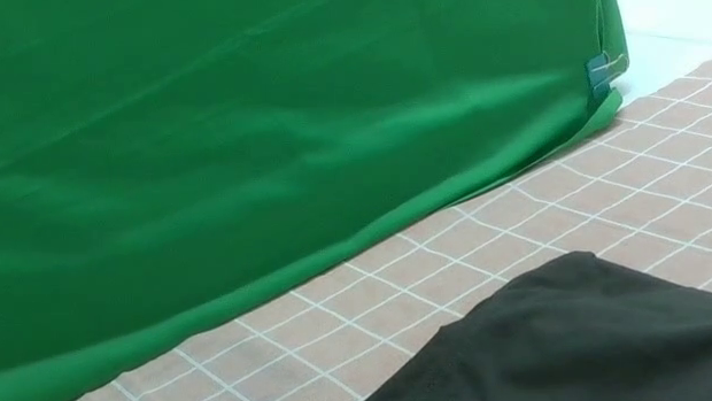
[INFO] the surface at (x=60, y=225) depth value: 63cm
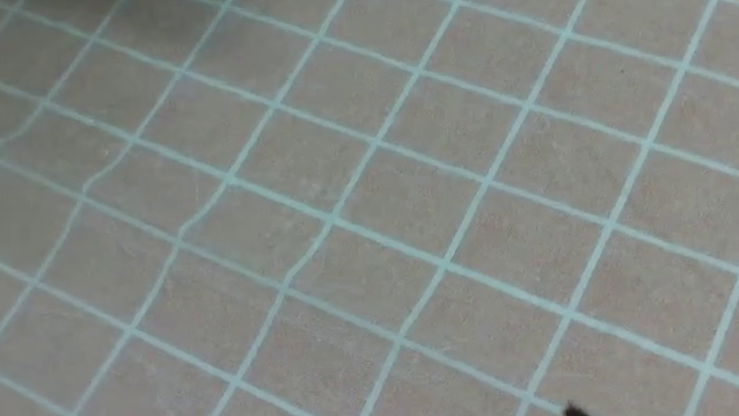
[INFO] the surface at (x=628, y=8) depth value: 46cm
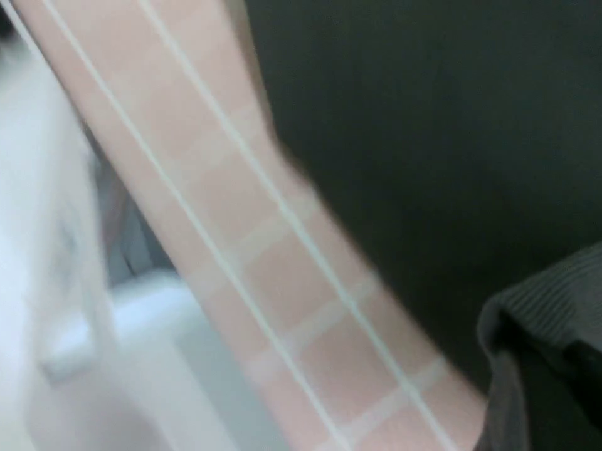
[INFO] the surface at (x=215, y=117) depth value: 30cm
